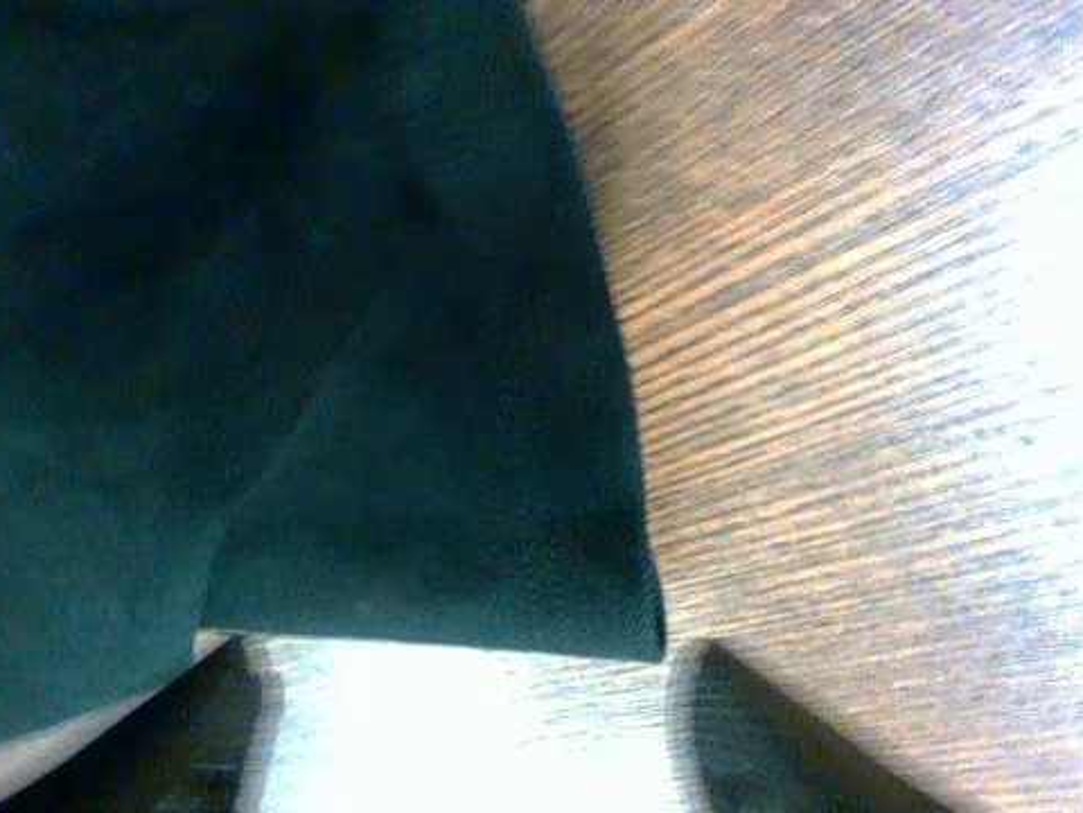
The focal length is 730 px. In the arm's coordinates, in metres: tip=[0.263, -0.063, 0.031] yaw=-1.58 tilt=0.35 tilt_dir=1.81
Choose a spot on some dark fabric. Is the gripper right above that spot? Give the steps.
Dark fabric: pixel (190, 353)
Spot straight below the gripper: (544, 507)
Error right in the image ≈ -0.066 m
Error up in the image ≈ 0.019 m
Image right, in the arm's axes = (cos(yaw), sin(yaw)) = (cos(-1.58), sin(-1.58)) = (-0.009, -1.000)
Image up, in the arm's axes = (-sin(yaw), cos(yaw)) = (1.000, -0.009)
Move = error right · image right + error up · image up = -0.066 · (-0.009, -1.000) + 0.019 · (1.000, -0.009) = (0.020, 0.066) m
New position = tip + move = (0.263, -0.063) + (0.020, 0.066) = (0.283, 0.003) m
Distance to move = √(0.020² + 0.066²) = 0.069 m
Lined up (within 0.02 m)? 0.069 ≥ 0.02, so no
